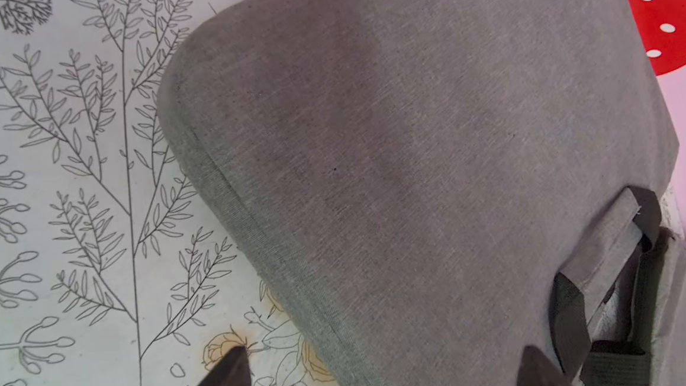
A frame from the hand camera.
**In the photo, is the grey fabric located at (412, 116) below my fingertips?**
No.

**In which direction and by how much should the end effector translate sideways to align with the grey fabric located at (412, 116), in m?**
From here, 0.011 metres right.

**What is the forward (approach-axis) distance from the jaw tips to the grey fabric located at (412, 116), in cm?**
Something like 11.6 centimetres.

